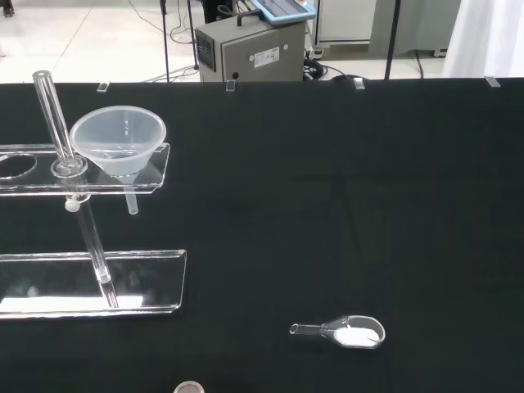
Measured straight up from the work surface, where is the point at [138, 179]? 186 mm.
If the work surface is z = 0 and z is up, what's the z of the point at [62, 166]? 193 mm.
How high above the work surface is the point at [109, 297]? 0 mm.
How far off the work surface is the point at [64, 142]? 220 mm.
